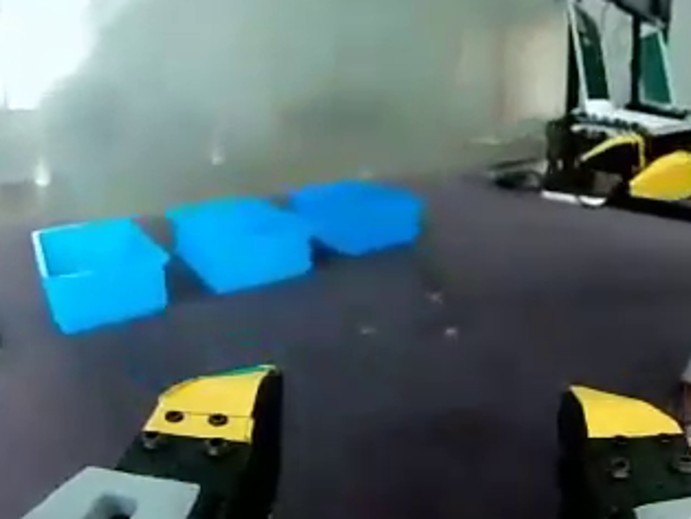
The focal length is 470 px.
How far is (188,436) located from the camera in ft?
0.25

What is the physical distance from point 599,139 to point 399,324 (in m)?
0.63

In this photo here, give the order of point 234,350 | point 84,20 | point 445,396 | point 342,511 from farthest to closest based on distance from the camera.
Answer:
point 84,20 → point 234,350 → point 445,396 → point 342,511

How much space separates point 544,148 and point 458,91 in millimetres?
483

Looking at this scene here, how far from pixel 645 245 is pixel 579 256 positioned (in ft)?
0.37

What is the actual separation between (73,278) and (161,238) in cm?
27.0

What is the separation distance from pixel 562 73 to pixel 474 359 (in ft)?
4.51

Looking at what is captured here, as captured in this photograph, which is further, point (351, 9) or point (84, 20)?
point (351, 9)

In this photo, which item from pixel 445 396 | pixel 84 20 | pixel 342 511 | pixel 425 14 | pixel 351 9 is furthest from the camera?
pixel 425 14

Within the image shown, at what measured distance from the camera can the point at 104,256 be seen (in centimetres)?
48.0

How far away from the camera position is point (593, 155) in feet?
1.03

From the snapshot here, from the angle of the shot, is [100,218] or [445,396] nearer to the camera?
[445,396]

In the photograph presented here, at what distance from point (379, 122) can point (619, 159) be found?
0.69 meters

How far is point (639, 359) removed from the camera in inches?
11.61

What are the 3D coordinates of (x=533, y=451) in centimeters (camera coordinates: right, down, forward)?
(9.9, 11.1, 23.0)

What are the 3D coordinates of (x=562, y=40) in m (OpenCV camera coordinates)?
(0.705, -0.714, 1.296)

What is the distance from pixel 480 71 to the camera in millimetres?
1091

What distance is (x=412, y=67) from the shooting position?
3.130 feet

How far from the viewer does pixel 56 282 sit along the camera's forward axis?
33.0cm

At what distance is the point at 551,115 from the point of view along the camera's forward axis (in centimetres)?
135.7

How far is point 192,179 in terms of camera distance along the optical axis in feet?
2.45

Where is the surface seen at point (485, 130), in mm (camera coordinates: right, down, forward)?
(369, -340, 1167)

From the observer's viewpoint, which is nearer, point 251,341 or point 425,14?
point 251,341
